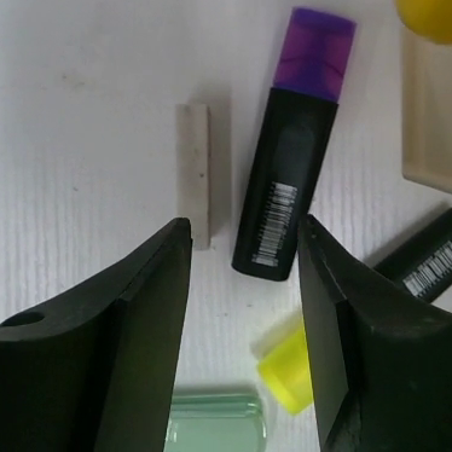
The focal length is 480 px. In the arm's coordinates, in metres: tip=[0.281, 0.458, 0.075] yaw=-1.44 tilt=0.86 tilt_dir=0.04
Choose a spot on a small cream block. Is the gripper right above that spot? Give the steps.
Small cream block: at (192, 125)
Spot straight below the gripper: (238, 212)
Error right in the image ≈ -0.017 m
Error up in the image ≈ 0.033 m
Image right, in the arm's axes = (cos(yaw), sin(yaw)) = (cos(-1.44), sin(-1.44)) = (0.130, -0.991)
Image up, in the arm's axes = (-sin(yaw), cos(yaw)) = (0.991, 0.130)
Move = error right * image right + error up * image up = -0.017 * (0.130, -0.991) + 0.033 * (0.991, 0.130) = (0.030, 0.021) m
Target = tip + move = (0.281, 0.458) + (0.030, 0.021) = (0.311, 0.479) m
Distance to move = sqrt(0.030^2 + 0.021^2) = 0.037 m
Lined up (within 0.02 m)? 0.037 >= 0.02, so no
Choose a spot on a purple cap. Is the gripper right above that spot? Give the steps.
Purple cap: at (319, 38)
Spot straight below the gripper: (238, 212)
Error right in the image ≈ 0.031 m
Error up in the image ≈ 0.067 m
Image right, in the arm's axes = (cos(yaw), sin(yaw)) = (cos(-1.44), sin(-1.44)) = (0.130, -0.991)
Image up, in the arm's axes = (-sin(yaw), cos(yaw)) = (0.991, 0.130)
Move = error right * image right + error up * image up = 0.031 * (0.130, -0.991) + 0.067 * (0.991, 0.130) = (0.070, -0.022) m
Target = tip + move = (0.281, 0.458) + (0.070, -0.022) = (0.351, 0.436) m
Distance to move = sqrt(0.070^2 + (-0.022)^2) = 0.073 m
Lined up (within 0.02 m)? 0.073 >= 0.02, so no
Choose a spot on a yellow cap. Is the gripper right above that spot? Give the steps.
Yellow cap: at (284, 370)
Spot straight below the gripper: (238, 212)
Error right in the image ≈ 0.017 m
Error up in the image ≈ -0.062 m
Image right, in the arm's axes = (cos(yaw), sin(yaw)) = (cos(-1.44), sin(-1.44)) = (0.130, -0.991)
Image up, in the arm's axes = (-sin(yaw), cos(yaw)) = (0.991, 0.130)
Move = error right * image right + error up * image up = 0.017 * (0.130, -0.991) + (-0.062) * (0.991, 0.130) = (-0.059, -0.025) m
Target = tip + move = (0.281, 0.458) + (-0.059, -0.025) = (0.222, 0.433) m
Distance to move = sqrt((-0.059)^2 + (-0.025)^2) = 0.064 m
Lined up (within 0.02 m)? 0.064 >= 0.02, so no
